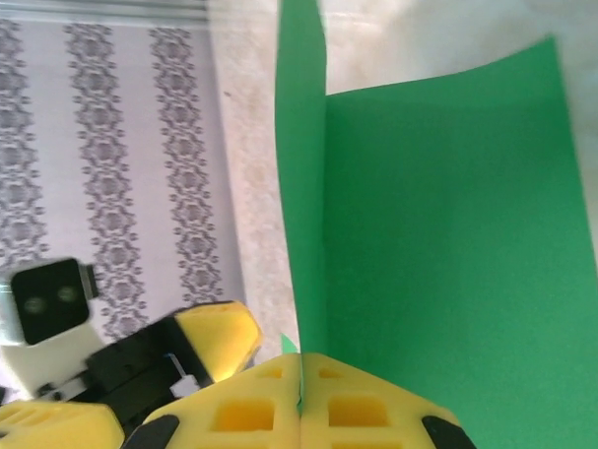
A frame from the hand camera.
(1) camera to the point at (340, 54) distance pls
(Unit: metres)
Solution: 0.260
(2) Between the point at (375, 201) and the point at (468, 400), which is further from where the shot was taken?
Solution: point at (375, 201)
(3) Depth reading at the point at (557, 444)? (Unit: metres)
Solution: 0.137
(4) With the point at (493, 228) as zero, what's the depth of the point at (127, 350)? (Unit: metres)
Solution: 0.075
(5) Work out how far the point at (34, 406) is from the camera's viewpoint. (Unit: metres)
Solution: 0.184
